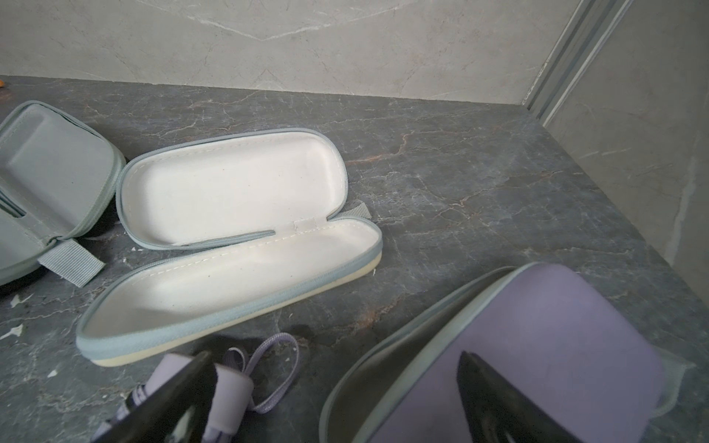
| the spot at (177,36) z distance from camera | 35.2 cm |
| camera range to the lavender umbrella at (230,388) | 12.2 cm |
| the lavender sleeve at (537,344) or the cream sleeve at (230,199) nearer camera | the lavender sleeve |
| real distance the cream sleeve at (230,199) to the lavender sleeve at (537,344) | 21.1 cm |
| depth at the spot at (179,329) | 12.4 cm |
| camera depth of the spot at (64,330) | 16.0 cm |
